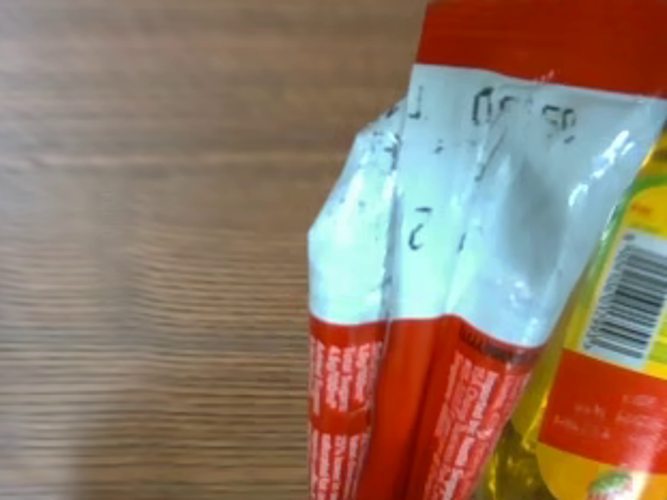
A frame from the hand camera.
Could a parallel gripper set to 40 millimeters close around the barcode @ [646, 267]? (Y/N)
Y.
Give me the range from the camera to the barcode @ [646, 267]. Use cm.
Close to 16.3 centimeters.
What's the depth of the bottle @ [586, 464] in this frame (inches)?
I'd say 6.9 inches.
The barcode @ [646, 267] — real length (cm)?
Around 3.0 centimeters long.
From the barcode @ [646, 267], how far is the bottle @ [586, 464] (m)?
Looks like 0.052 meters.
